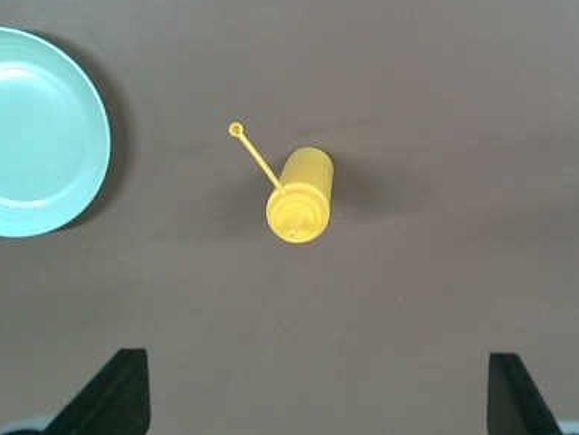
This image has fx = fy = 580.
Input: does the gripper need to shift right to line up with the yellow mustard bottle at column 301, row 194
Output: no
Input: Along the gripper's forward direction, how far do the fingertips have left to the yellow mustard bottle at column 301, row 194?
Output: I'd say 26.9 cm.
